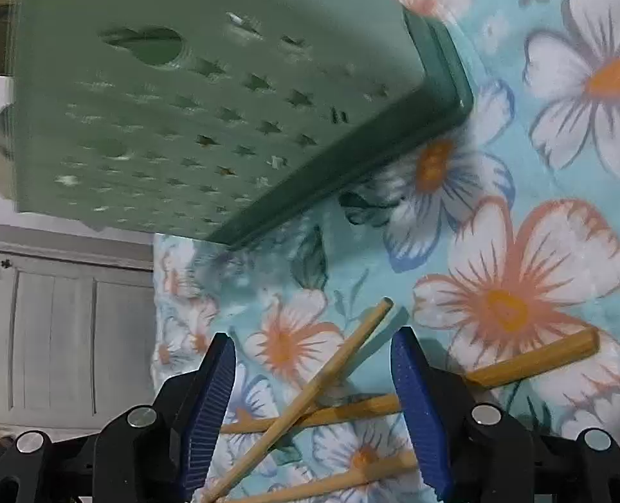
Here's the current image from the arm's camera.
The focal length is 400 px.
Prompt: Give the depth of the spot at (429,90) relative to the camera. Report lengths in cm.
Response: The camera is 11.8 cm from the spot at (429,90).

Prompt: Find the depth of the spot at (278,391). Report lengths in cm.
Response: Its depth is about 18.7 cm.

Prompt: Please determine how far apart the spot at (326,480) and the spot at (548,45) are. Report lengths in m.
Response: ~0.181 m

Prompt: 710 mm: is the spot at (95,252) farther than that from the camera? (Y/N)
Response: Y

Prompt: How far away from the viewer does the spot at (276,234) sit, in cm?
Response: About 20.3 cm.

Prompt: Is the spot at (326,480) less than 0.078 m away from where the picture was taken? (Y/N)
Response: N

